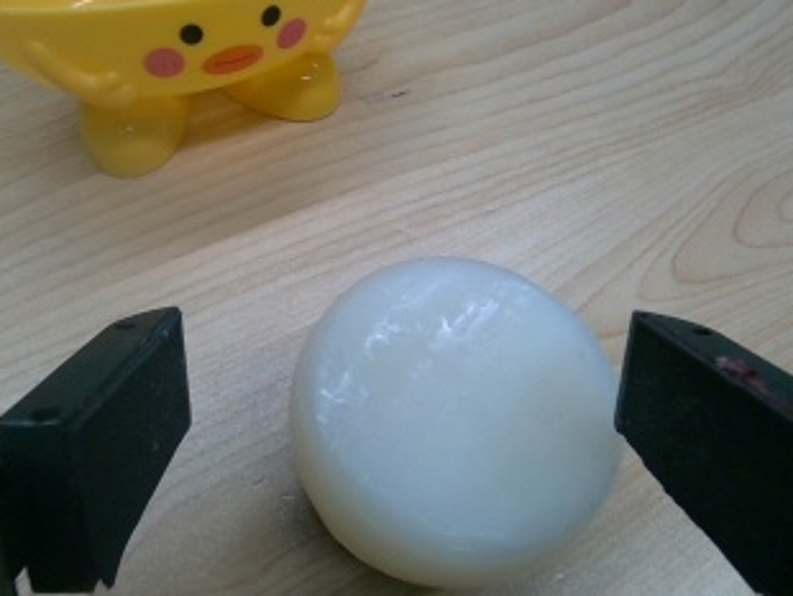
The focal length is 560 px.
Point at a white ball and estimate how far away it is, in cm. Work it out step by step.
Location: (456, 443)
Edge pixels: (292, 422), (610, 422)
Size in pixels = 610 - 292 = 318 px
Actual size ~ 6.2 cm
Distance from the camera = focal length * actual size / size in pixels = 560 * 6.2 / 318 = 10.9 cm
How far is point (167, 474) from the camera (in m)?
0.128
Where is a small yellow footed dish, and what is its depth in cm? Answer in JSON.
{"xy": [134, 54], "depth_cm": 13.7}
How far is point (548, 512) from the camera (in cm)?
10.0
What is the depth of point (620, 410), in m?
0.108
